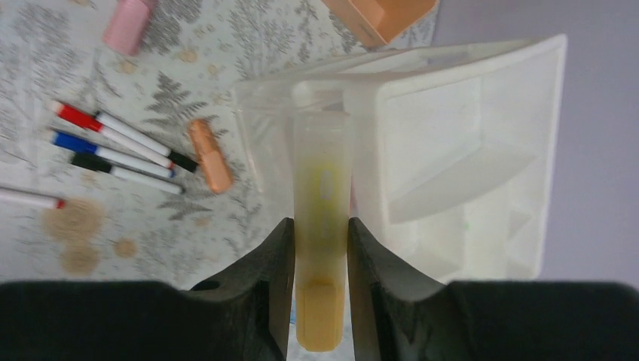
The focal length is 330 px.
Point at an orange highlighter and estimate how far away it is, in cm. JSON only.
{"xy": [218, 176], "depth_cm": 36.7}
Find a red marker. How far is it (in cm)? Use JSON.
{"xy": [74, 116], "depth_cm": 27.8}
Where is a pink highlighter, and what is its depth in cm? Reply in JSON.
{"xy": [125, 37], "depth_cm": 28.6}
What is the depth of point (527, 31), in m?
0.431
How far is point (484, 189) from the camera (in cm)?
25.3
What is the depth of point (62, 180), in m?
0.294
